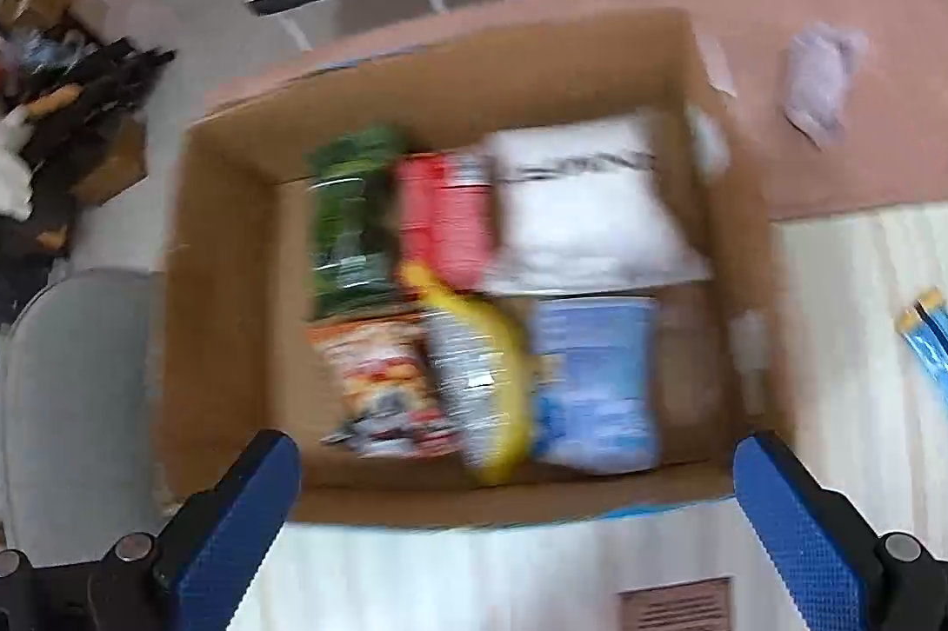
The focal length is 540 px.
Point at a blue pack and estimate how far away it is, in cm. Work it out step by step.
Pixel: (592, 382)
Opposite edges: (592, 296), (595, 474)
Apparent size = sqrt((595 - 592)**2 + (474 - 296)**2) = 178 px
Real size ~ 9.5 cm
Depth = focal length * real size / apparent size = 540 * 9.5 / 178 = 28.8 cm
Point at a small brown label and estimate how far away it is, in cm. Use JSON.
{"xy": [675, 613], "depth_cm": 27.3}
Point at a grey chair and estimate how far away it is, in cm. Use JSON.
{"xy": [75, 382], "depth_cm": 32.2}
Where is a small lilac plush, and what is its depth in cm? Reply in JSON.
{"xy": [818, 83], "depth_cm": 30.2}
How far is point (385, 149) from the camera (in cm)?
33.7
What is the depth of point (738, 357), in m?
0.266
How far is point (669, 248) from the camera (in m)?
0.280
